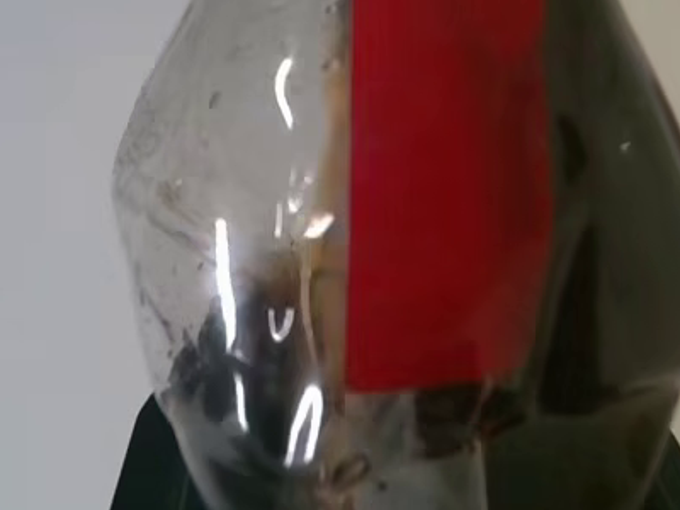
> What depth does the camera see the point at (413, 277) at? Reply in plain English.
About 10.2 cm.
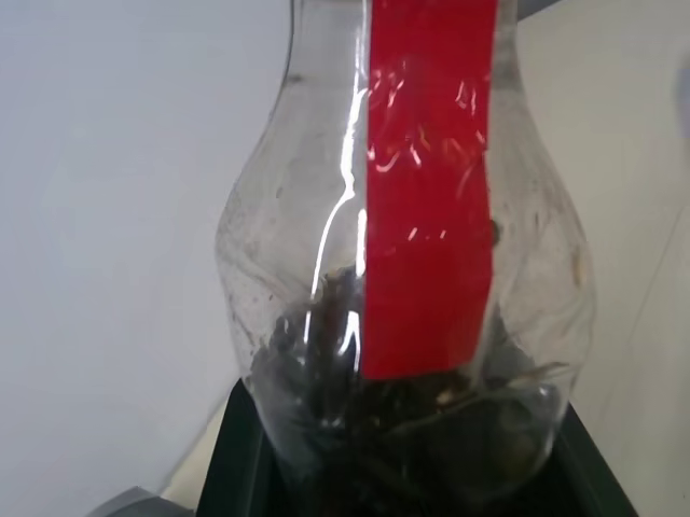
> What depth does the camera see the point at (563, 465) at? Reply in plain English.
About 6.7 cm.
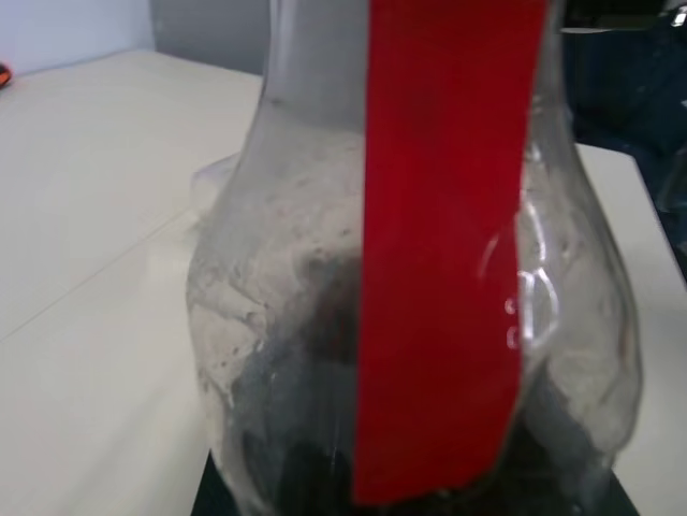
> What depth does the camera see the point at (152, 45) at? Reply in plain English.
About 77.2 cm.
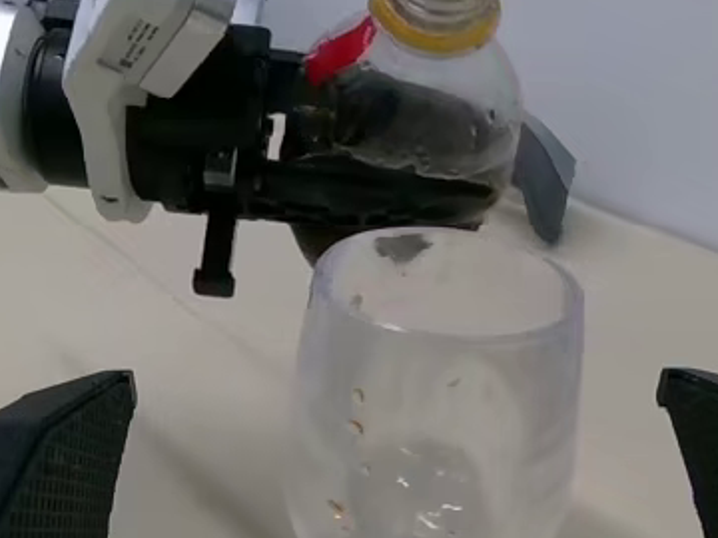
> What depth does the camera see the point at (222, 387) at? Reply in plain English.
About 42.2 cm.
